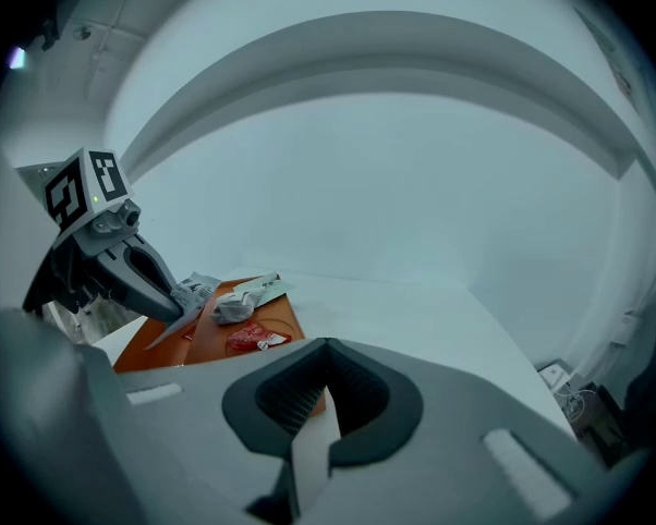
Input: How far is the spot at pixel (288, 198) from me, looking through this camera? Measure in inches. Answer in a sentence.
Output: The camera is separated from the spot at pixel (288, 198) by 19.5 in.
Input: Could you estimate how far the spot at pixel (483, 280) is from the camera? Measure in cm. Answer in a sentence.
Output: The range from the camera to the spot at pixel (483, 280) is 38.3 cm.
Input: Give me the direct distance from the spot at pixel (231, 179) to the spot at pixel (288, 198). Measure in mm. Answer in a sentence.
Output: The distance of the spot at pixel (231, 179) from the spot at pixel (288, 198) is about 272 mm.
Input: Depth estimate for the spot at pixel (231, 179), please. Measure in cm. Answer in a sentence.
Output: From where the picture was taken, the spot at pixel (231, 179) is about 53.8 cm away.
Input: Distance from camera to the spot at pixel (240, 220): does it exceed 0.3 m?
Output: Yes.
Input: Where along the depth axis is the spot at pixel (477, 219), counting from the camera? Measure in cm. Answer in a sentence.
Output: The distance from the camera to the spot at pixel (477, 219) is 34.8 cm.
